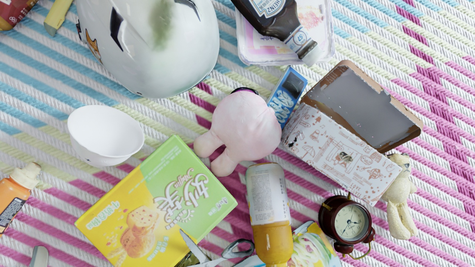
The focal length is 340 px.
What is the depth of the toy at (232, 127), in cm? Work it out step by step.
Opposite edges: (199, 156), (263, 99)
True size ≈ 14.6 cm
Size in the image = √((263 − 199)² + (156 − 99)²) = 86 px
Depth = focal length × true size ÷ size in the image = 340 × 14.6 ÷ 86 = 57.7 cm
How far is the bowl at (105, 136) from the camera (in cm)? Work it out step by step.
Opposite edges: (69, 135), (144, 135)
True size ≈ 12.2 cm
Size in the image = 144 − 69 = 75 px
Depth = focal length × true size ÷ size in the image = 340 × 12.2 ÷ 75 = 55.3 cm
